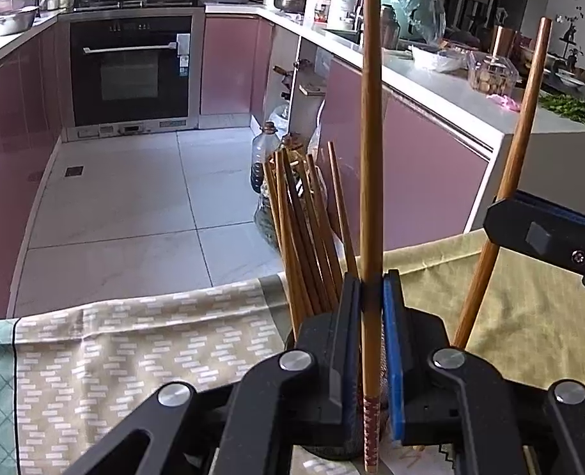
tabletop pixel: 107,376
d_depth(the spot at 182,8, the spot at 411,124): 0.972 m.
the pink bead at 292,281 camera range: Not in view.
